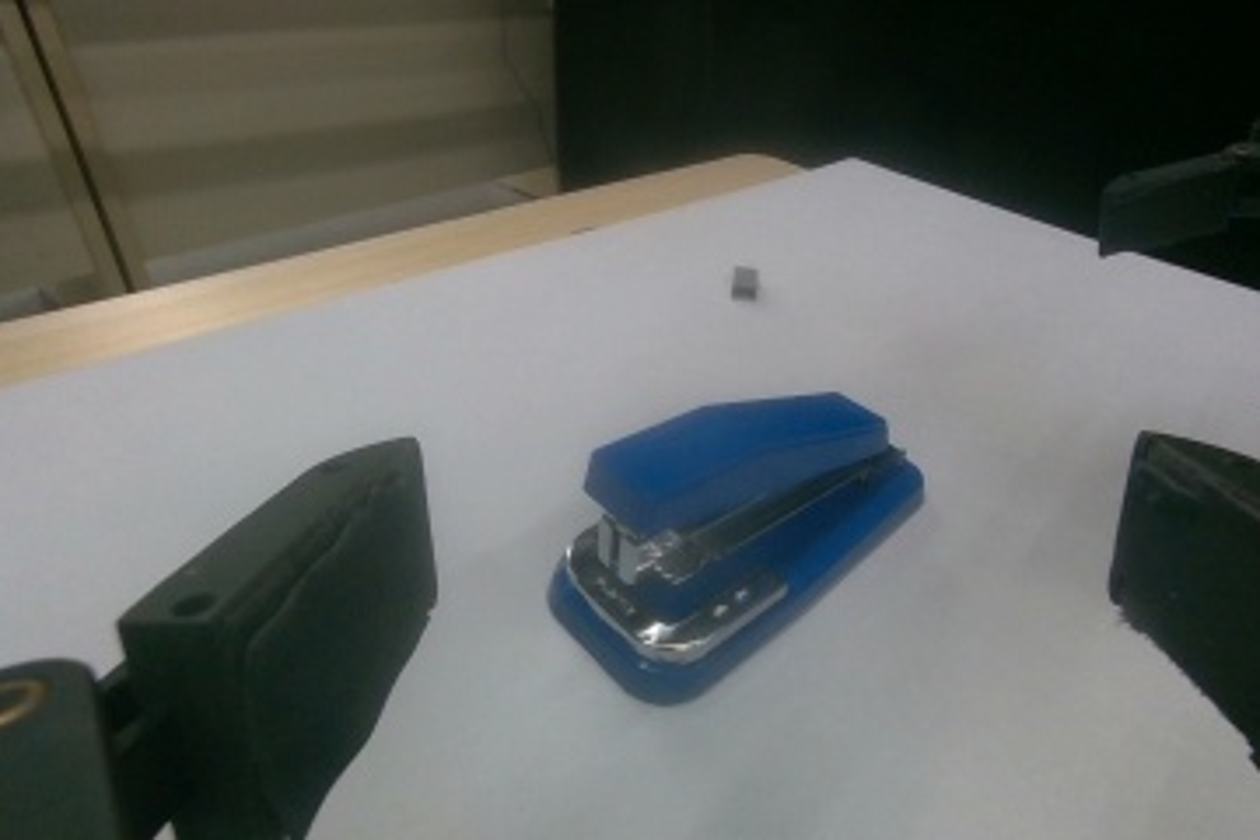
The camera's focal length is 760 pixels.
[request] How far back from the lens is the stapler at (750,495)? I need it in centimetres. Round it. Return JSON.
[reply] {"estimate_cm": 21}
